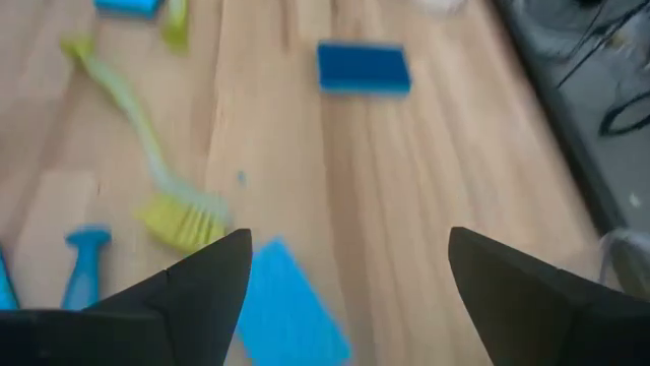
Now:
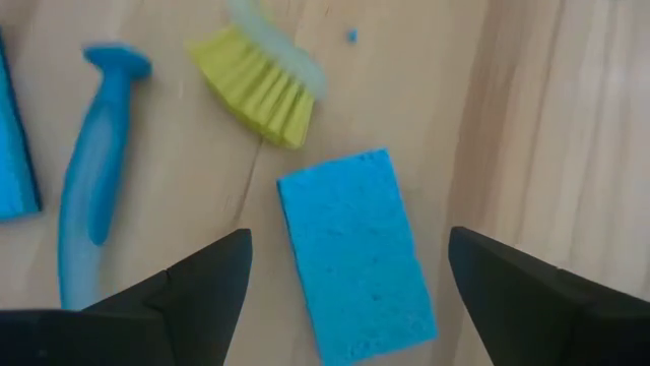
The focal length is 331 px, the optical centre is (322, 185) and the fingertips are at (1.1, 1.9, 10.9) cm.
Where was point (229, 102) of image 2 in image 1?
[167, 240]
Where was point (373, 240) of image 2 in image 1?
[289, 298]
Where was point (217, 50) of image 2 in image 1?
[153, 209]
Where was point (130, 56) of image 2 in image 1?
[97, 231]
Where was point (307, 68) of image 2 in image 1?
[214, 204]
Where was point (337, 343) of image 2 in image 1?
out of view
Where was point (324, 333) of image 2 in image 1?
out of view
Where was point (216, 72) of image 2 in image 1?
[155, 224]
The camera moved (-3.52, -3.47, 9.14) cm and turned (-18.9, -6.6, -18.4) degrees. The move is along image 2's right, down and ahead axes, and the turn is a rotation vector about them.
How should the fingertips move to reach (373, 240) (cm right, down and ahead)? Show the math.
In image 1: (289, 298)
Lens distortion: small
Without the rotation = (289, 298) rotated by (18.9, 6.6, 18.4) degrees = (313, 177)
Disparity in y = 177 - 240 = -63 px
Pixels from centre = 177 - 185 = -8 px
Depth = (focal length * move down - pixels from centre * move ahead) / disparity = (331 * (-3.47) - (-8) * 9.14) / (-63) = (-1148.57 - (-73.12)) / (-63) = -1075.45 / (-63) = 17.1 cm
Right of the camera = (x - centre x) * depth / focal length = (373 - 322) * 17.1 / 331 = 2.6 cm
Down from the camera = (y - centre y) * depth / focal length = (240 - 185) * 17.1 / 331 = 2.8 cm
From the fingertips = (right, down, depth) - fingertips = (2.6, 2.8, 17.1) - (1.1, 1.9, 10.9) = (1.5, 0.9, 6.2) cm
Between the fingers? no
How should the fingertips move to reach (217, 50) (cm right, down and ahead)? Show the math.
In image 1: (153, 209)
Lens distortion: small
Without the rotation = (153, 209) rotated by (18.9, 6.6, 18.4) degrees = (209, 51)
Disparity in x = 209 - 217 = -8 px, too small to triangulate
Depth ~ 15.7 cm
Right of the camera = (x - centre x) * depth / focal length = (217 - 322) * 15.7 / 331 = -5.0 cm
Down from the camera = (y - centre y) * depth / focal length = (50 - 185) * 15.7 / 331 = -6.4 cm
From the fingertips = (right, down, depth) - fingertips = (-5.0, -6.4, 15.7) - (1.1, 1.9, 10.9) = (-6.1, -8.3, 4.8) cm
Between the fingers? no
